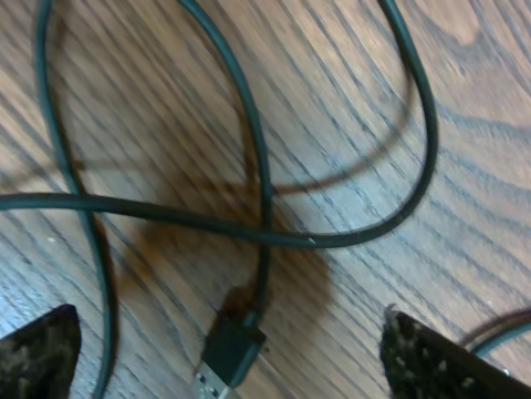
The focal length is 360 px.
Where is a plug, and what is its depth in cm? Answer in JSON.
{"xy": [236, 339], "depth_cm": 11.1}
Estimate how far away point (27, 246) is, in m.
0.109
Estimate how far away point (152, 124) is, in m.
0.107
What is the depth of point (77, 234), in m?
0.110
